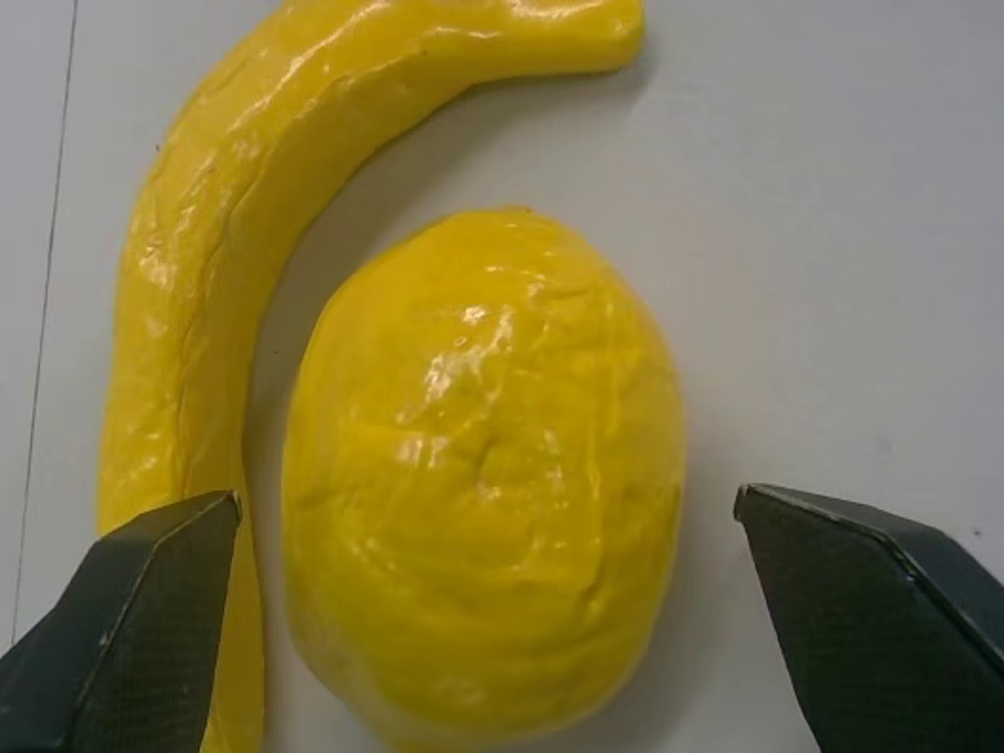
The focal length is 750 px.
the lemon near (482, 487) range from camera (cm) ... 8
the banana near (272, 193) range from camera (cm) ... 13
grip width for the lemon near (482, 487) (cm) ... 5
